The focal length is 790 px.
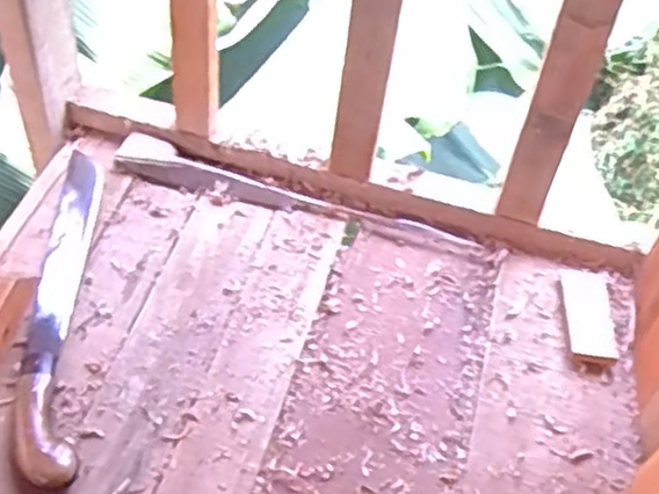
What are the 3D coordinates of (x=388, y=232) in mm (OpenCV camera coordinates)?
(68, -17, 931)

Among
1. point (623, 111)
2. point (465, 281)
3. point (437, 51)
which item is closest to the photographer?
point (465, 281)

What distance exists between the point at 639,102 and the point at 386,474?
2.19 meters

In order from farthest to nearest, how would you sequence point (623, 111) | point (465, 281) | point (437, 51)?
1. point (623, 111)
2. point (437, 51)
3. point (465, 281)

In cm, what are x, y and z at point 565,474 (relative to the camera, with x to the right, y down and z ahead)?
(21.9, 21.2, 75.3)

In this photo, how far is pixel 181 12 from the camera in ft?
2.77

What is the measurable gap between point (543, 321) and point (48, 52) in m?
0.64

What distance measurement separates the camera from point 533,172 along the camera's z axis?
2.904 feet

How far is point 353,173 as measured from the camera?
0.94 metres

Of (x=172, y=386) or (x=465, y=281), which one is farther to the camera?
(x=465, y=281)

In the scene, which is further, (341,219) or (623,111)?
(623,111)

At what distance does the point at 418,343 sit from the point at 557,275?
7.60 inches

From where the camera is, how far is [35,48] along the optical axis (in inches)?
34.84

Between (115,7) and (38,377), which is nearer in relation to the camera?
(38,377)

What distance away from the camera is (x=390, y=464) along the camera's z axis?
2.468 feet

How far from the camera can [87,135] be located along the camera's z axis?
1.00 metres

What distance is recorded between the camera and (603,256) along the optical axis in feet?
3.03

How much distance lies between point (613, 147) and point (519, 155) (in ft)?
6.32

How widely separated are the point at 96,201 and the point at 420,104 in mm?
942

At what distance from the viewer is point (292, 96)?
5.860 feet

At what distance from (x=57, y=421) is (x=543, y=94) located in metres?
0.58

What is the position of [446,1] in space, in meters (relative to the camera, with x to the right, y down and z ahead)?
(0.251, -0.529, 1.716)

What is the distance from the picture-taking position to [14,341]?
788 mm
